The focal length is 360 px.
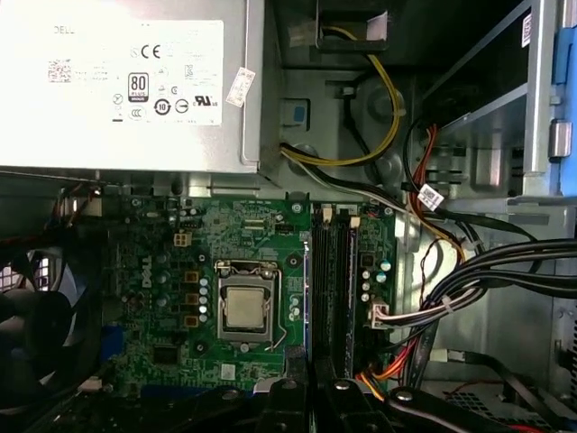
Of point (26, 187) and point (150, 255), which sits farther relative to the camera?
point (150, 255)

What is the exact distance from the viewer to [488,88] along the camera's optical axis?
0.184 metres

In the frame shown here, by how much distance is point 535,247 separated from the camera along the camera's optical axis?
0.200 meters

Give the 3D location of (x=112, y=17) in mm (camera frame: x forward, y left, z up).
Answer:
(147, 72, 84)

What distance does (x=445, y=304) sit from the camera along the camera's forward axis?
0.220 metres

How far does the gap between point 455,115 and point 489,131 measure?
0.084 ft

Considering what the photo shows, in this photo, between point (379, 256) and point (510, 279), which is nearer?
point (510, 279)

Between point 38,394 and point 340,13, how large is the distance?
0.797 ft

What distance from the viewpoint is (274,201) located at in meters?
0.289

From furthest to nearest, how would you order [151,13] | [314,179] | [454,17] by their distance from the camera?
[314,179], [454,17], [151,13]

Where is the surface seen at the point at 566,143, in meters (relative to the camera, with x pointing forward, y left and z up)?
(0.134, -0.106, 0.029)

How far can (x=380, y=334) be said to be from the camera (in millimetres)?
271

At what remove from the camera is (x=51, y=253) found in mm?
205

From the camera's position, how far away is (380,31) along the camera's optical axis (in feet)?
0.478

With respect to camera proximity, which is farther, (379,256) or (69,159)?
(379,256)

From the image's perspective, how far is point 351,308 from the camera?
280mm

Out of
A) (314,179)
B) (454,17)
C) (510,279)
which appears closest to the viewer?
(454,17)

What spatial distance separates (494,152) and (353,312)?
17.1 centimetres

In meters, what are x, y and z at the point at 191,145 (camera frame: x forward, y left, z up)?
(0.148, 0.039, 0.031)

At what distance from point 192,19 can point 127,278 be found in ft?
0.723

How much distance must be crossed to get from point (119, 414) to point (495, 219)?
28.7 centimetres

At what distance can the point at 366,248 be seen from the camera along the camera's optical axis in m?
0.285

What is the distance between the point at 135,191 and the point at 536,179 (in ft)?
0.905
